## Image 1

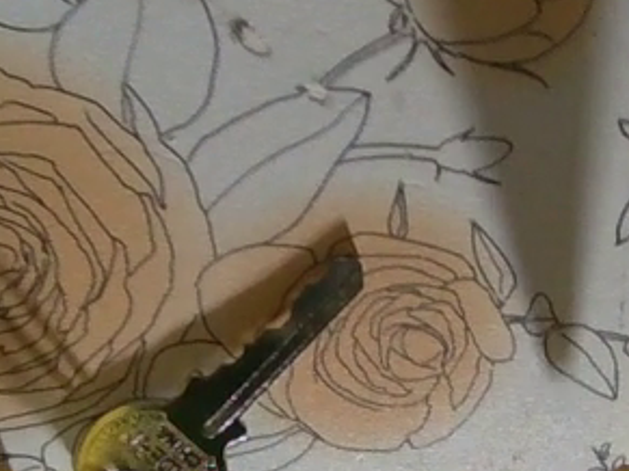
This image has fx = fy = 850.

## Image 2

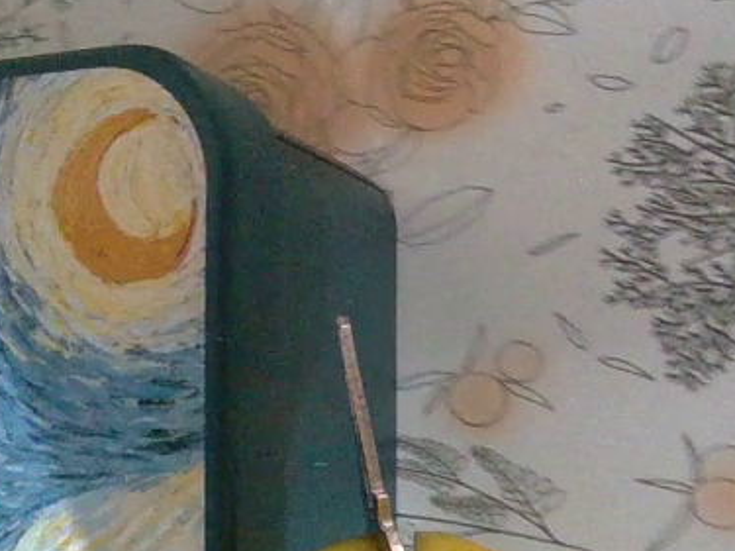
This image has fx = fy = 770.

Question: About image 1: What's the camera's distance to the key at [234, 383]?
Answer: 8.7 cm

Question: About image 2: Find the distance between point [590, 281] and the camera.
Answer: 14.3 cm

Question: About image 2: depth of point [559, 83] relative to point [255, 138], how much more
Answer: 5.6 cm

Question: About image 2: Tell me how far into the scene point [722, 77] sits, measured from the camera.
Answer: 13.8 cm

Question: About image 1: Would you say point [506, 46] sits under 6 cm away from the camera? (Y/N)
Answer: N

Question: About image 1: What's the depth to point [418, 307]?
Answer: 9.1 cm

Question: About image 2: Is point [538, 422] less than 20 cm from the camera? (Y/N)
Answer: Y

